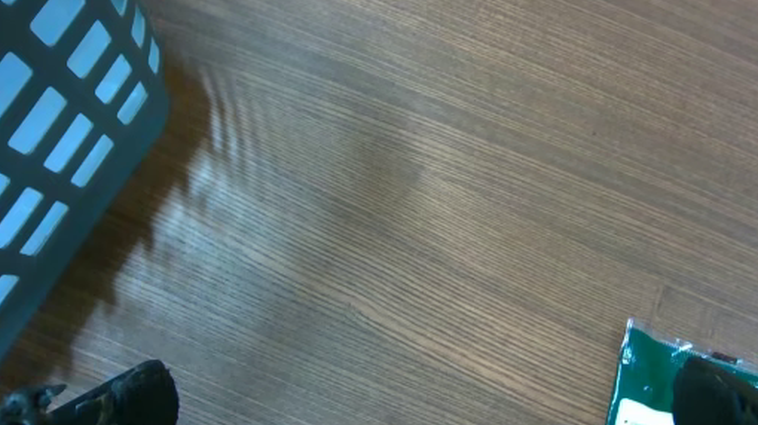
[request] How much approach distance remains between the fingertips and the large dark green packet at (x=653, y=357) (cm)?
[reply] About 14.1 cm.
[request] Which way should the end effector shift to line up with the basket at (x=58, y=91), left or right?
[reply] Left.
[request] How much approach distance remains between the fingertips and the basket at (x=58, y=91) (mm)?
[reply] About 117 mm.
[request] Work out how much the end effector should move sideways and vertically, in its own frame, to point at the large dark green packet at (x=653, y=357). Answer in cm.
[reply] Right: 13.0 cm, down: 12.1 cm.
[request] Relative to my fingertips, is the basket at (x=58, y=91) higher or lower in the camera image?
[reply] Higher.
